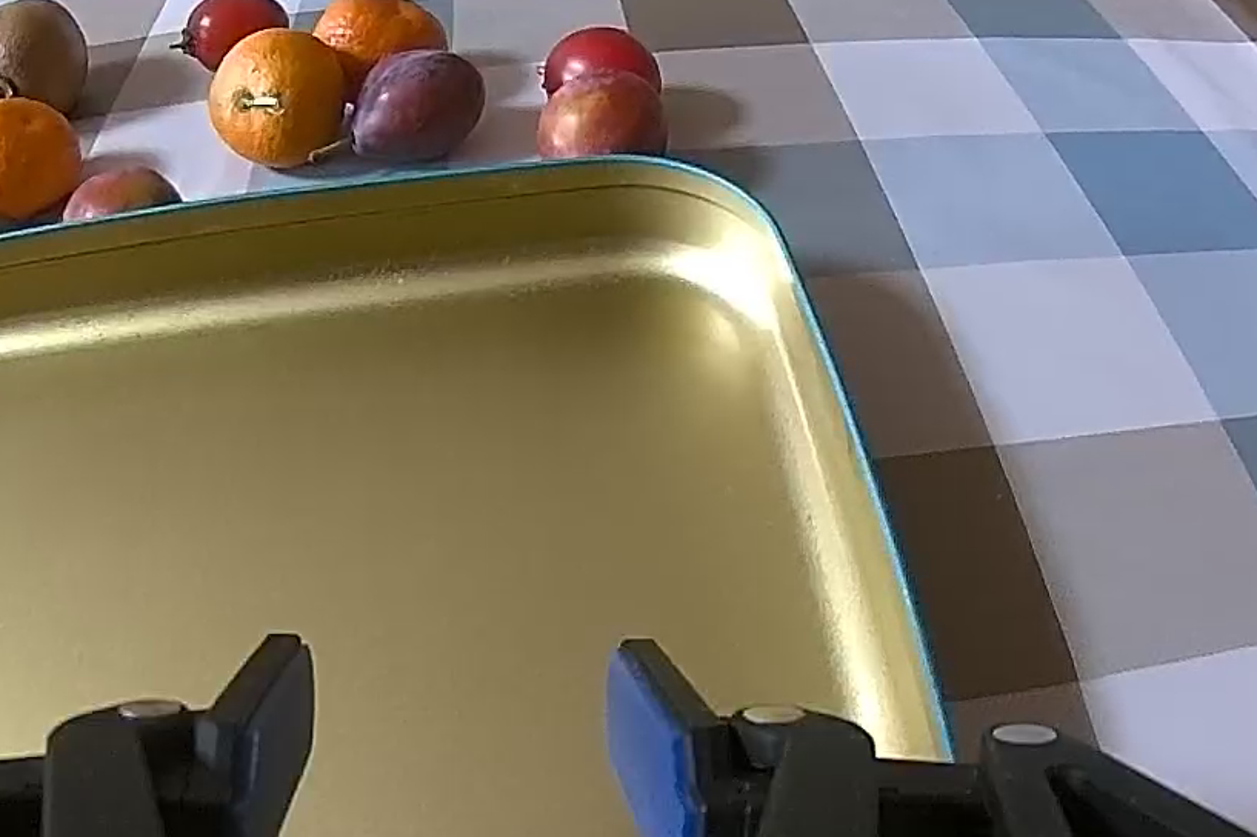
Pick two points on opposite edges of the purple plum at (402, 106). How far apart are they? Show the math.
Physical size: about 3.9 cm
Edge pixels: (353, 110), (485, 102)
Apparent size = sqrt((485 - 353)^2 + (110 - 102)^2) = 132 px
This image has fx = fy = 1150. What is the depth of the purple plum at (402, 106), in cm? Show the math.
Depth = focal length * physical size / apparent size = 1150 * 3.9 / 132 = 34.0 cm
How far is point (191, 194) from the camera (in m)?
0.352
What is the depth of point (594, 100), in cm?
30.3
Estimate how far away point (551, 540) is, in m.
0.238
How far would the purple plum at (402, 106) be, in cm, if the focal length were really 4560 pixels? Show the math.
Depth = focal length * physical size / apparent size = 4560 * 3.9 / 132 = 134.7 cm
